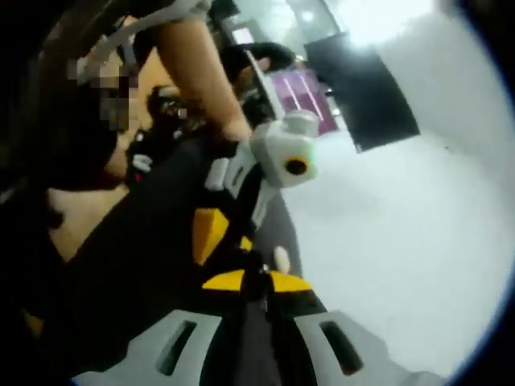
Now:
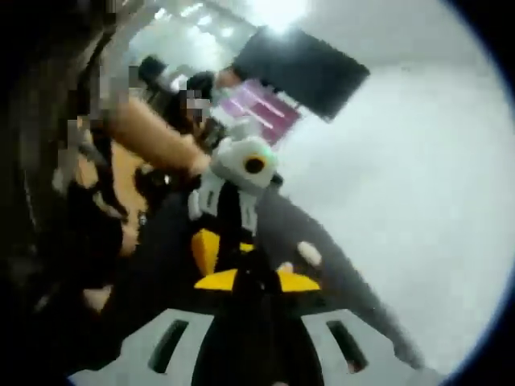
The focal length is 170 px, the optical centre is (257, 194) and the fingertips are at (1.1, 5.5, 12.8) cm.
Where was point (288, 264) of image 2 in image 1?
[265, 267]
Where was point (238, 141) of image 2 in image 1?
[291, 133]
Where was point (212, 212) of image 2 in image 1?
[233, 192]
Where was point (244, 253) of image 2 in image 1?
[246, 252]
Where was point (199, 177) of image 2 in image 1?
[235, 145]
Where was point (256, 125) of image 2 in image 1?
[316, 127]
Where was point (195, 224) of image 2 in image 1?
[208, 196]
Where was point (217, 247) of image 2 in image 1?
[223, 232]
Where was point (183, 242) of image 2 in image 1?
[187, 208]
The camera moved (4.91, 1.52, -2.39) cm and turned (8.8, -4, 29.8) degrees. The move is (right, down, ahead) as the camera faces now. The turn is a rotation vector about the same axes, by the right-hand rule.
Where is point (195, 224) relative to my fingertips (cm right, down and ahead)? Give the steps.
Match in image 1: (208, 196)
Lens distortion: too large to triangulate
Depth by eye: about 16.6 cm
Right of the camera: about -6.5 cm
Down from the camera: about 3.2 cm
Offset = (right, down, depth) - fingertips = (-6.5, 3.2, 16.6) - (1.1, 5.5, 12.8) = (-7.6, -2.3, 3.8) cm
If I closed now, would that point be between the fingertips? no
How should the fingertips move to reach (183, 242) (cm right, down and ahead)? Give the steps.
Match in image 1: (187, 208)
Lens distortion: too large to triangulate
Depth by eye: about 16.5 cm
Right of the camera: about -7.9 cm
Down from the camera: about 5.2 cm
Offset = (right, down, depth) - fingertips = (-7.9, 5.2, 16.5) - (1.1, 5.5, 12.8) = (-9.0, -0.3, 3.7) cm
If I closed now, would that point be between the fingertips? no
